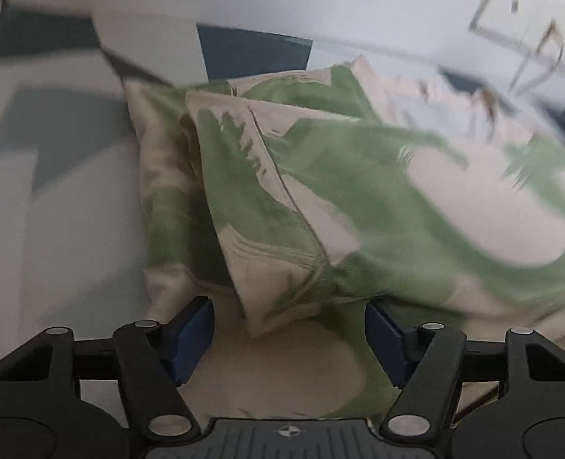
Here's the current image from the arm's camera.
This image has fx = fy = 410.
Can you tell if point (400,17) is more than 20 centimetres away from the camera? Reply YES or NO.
YES
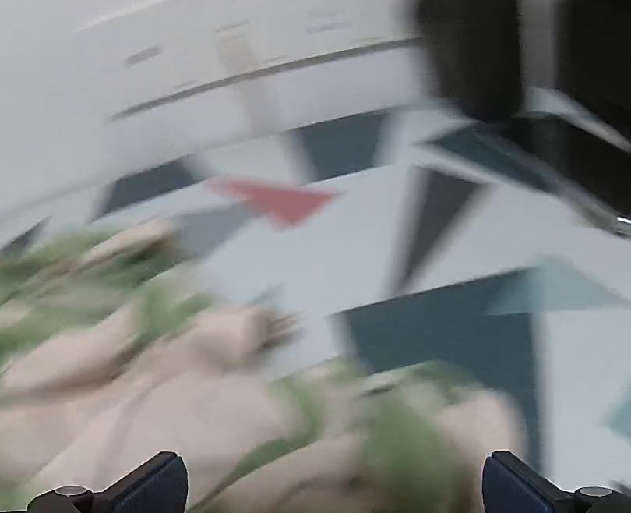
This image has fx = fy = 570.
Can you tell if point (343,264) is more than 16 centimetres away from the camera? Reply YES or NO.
YES
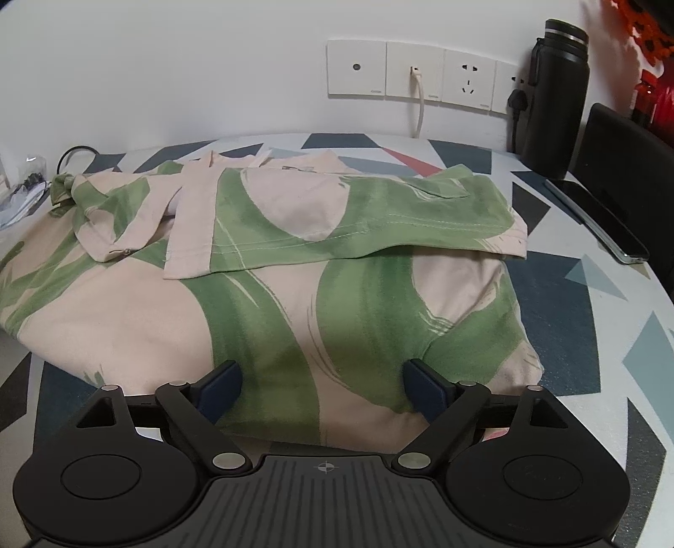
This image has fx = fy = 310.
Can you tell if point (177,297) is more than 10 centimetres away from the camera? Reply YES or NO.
YES
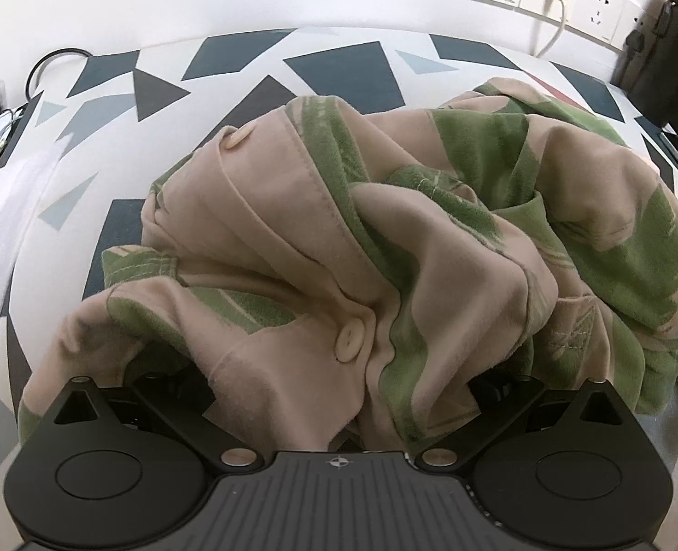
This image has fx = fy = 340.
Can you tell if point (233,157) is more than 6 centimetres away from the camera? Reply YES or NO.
YES
